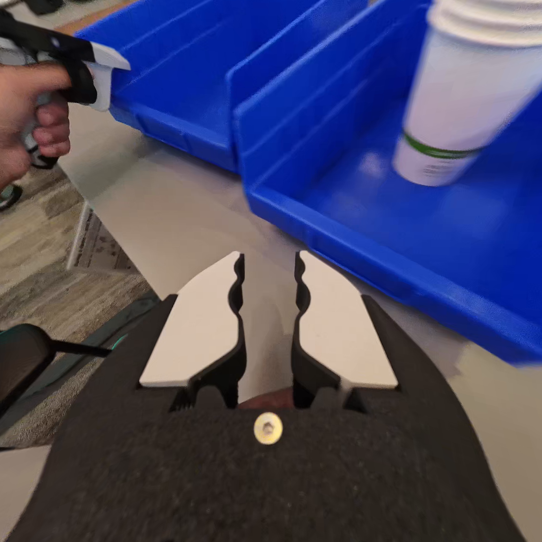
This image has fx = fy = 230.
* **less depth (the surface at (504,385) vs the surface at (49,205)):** The surface at (504,385)
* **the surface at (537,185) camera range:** 0.21 m
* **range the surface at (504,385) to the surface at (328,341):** 0.16 m
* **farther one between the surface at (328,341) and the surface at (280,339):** The surface at (280,339)
